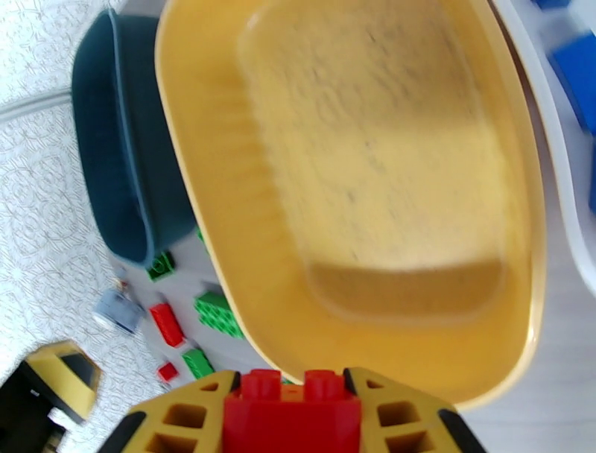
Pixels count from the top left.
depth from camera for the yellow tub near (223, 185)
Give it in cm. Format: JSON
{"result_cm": 17.9}
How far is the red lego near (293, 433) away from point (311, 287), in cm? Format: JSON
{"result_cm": 16.0}
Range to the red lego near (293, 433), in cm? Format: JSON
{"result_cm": 5.7}
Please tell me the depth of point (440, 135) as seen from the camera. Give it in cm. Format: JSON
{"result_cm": 13.4}
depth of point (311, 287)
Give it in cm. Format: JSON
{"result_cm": 21.7}
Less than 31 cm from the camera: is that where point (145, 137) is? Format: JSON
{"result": true}
